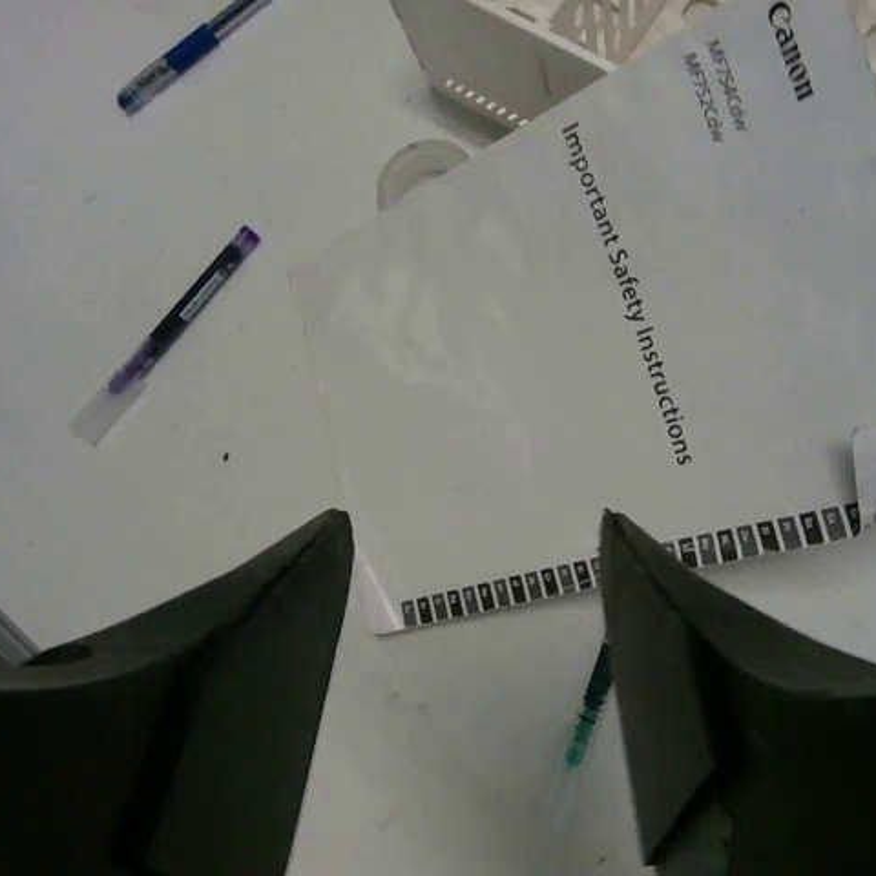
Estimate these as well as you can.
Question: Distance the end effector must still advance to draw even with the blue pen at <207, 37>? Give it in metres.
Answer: 0.337

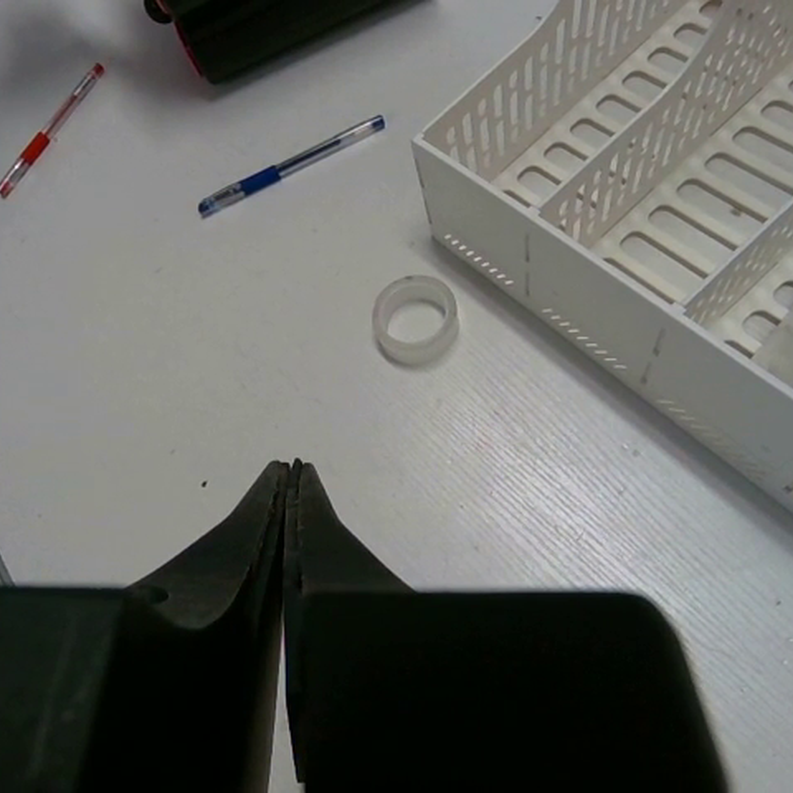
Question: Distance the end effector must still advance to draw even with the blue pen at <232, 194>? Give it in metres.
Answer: 0.345

